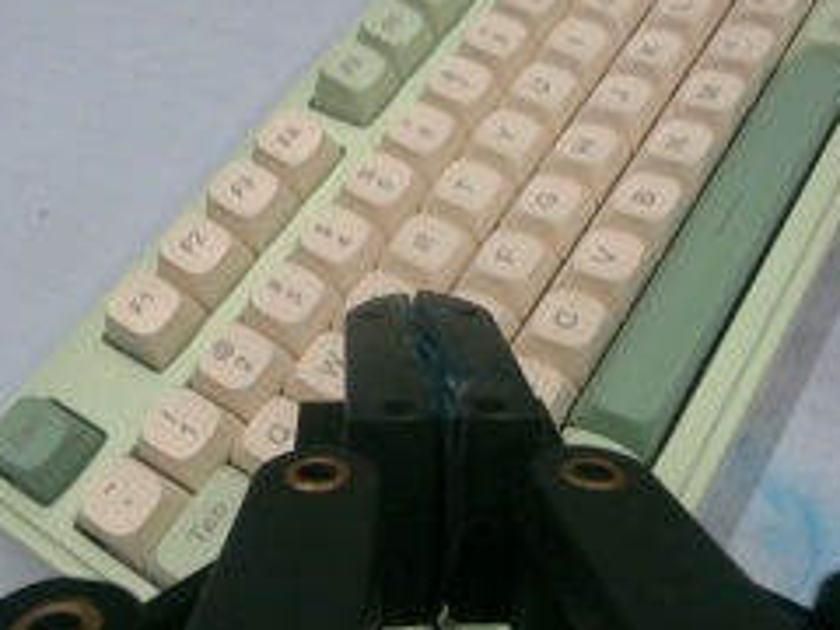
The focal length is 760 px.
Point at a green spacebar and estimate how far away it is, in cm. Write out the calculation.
Location: (635, 393)
Opposite edges: (683, 227), (755, 268)
Size in pixels = sqrt((755 - 683)^2 + (268 - 227)^2) = 83 px
Physical size ≈ 1.8 cm
Distance from the camera = focal length * physical size / size in pixels = 760 * 1.8 / 83 = 16.5 cm
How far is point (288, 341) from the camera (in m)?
0.168
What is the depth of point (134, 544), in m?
0.150
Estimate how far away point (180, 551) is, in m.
0.147
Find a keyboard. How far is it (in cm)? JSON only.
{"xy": [579, 155], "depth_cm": 18.0}
